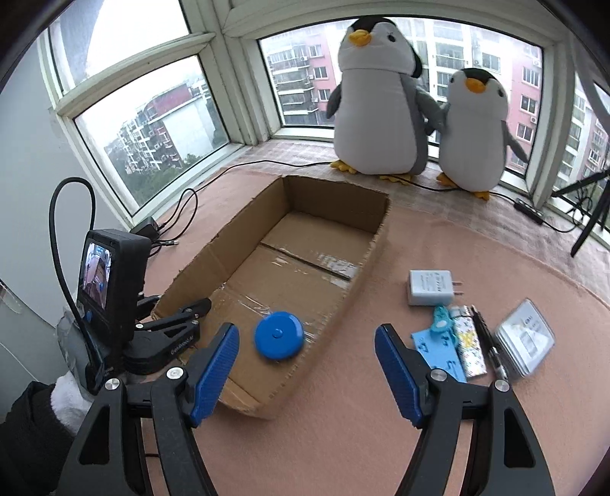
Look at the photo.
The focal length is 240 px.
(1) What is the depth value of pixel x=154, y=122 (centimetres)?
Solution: 41.2 centimetres
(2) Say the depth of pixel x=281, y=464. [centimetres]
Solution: 15.8 centimetres
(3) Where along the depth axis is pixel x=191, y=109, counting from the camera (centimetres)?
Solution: 47.2 centimetres
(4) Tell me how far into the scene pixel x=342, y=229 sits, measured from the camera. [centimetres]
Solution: 31.6 centimetres
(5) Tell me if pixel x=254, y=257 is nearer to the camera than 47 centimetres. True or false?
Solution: True
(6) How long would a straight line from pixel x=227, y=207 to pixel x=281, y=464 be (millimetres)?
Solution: 415 millimetres
